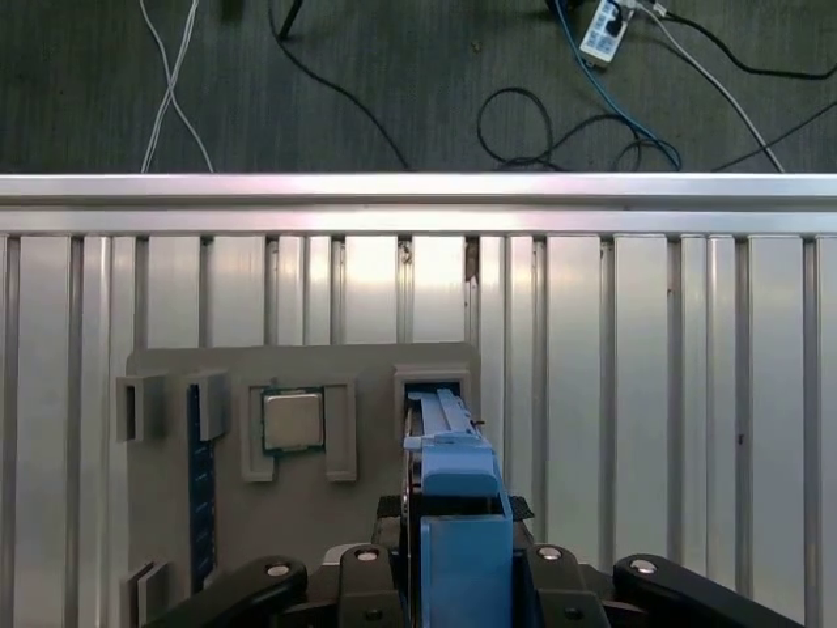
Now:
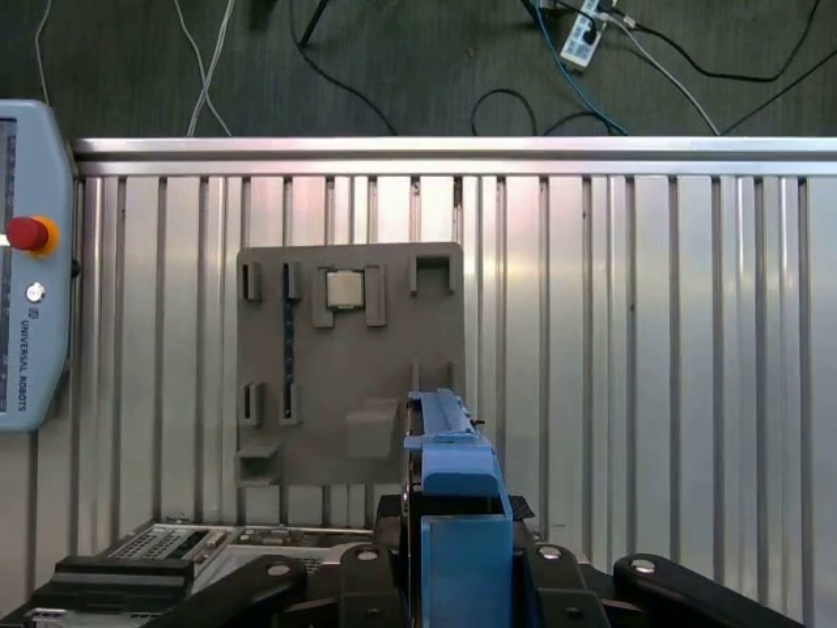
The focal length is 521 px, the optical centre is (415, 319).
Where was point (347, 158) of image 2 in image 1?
[303, 206]
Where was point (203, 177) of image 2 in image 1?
[75, 236]
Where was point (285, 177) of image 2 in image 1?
[203, 236]
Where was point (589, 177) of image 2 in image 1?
[677, 237]
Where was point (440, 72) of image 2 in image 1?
[440, 68]
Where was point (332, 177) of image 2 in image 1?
[276, 236]
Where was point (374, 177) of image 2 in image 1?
[340, 236]
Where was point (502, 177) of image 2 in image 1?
[539, 236]
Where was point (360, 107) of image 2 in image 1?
[348, 109]
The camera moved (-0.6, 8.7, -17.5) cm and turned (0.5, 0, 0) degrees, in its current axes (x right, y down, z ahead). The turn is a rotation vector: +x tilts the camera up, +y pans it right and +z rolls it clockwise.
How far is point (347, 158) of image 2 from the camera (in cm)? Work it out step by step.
Same point in image 1: (303, 206)
Lens distortion: small
Corrected for the turn = (303, 206) rotated by (-0.5, 0, 0) degrees = (303, 211)
Disparity in y = 211 - 158 = 53 px
Pixels from centre = 211 - 319 = -108 px
Depth = (focal length * move down - pixels from centre * move ahead) / disparity = (521 * 8.7 - (-108) * (-17.5)) / 53 = (4532.7 - 1890) / 53 = 2642.7 / 53 = 49.9 cm
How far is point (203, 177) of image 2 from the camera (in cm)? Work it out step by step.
Same point in image 1: (75, 236)
Lens distortion: small
Corrected for the turn = (75, 236) rotated by (-0.5, 0, 0) degrees = (75, 241)
Disparity in x = 75 - 203 = -128 px
Pixels from centre = 75 - 415 = -340 px
Depth = (focal length * move right - pixels from centre * move ahead) / disparity = (521 * (-0.6) - (-340) * (-17.5)) / (-128) = (-312.6 - 5950) / (-128) = -6262.6 / (-128) = 48.9 cm
